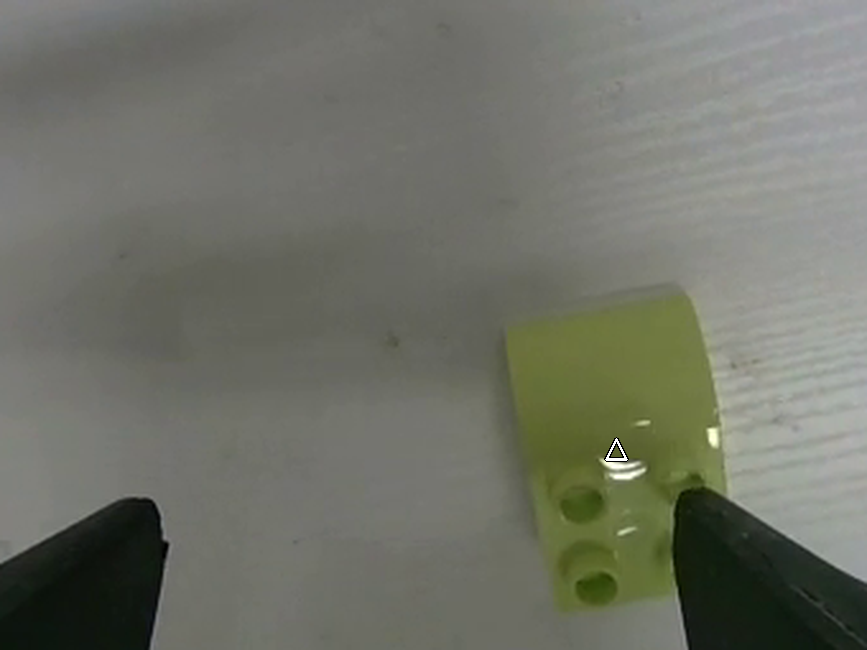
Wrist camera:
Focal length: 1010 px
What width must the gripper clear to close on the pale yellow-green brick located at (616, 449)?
Somewhere near 32 mm.

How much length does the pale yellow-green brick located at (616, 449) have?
Looks like 49 mm.

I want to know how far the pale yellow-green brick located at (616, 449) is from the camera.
The depth is 164 mm.

